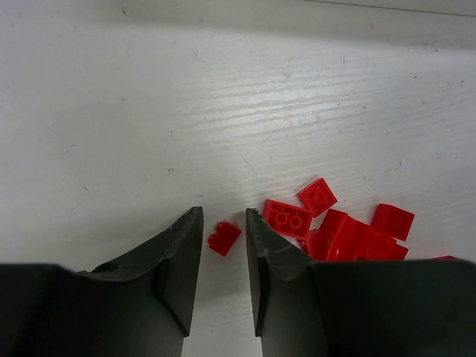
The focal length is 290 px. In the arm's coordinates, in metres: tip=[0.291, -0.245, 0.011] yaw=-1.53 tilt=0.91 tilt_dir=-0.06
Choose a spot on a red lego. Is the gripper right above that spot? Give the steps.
Red lego: pixel (227, 233)
Going straight down, the gripper lands at: (227, 213)
Gap right in the picture ≈ 0.001 m
Gap up in the picture ≈ -0.010 m
Picture right, in the arm's axes = (cos(yaw), sin(yaw)) = (cos(-1.53), sin(-1.53)) = (0.041, -0.999)
Picture up, in the arm's axes = (-sin(yaw), cos(yaw)) = (0.999, 0.041)
Move = gap right × picture right + gap up × picture up = 0.001 × (0.041, -0.999) + (-0.010) × (0.999, 0.041) = (-0.010, -0.001) m
Target = tip + move = (0.291, -0.245) + (-0.010, -0.001) = (0.281, -0.246) m
Length of the move = √((-0.010)² + (-0.001)²) = 0.010 m
Lined up (within 0.02 m)? 0.010 < 0.02, so yes
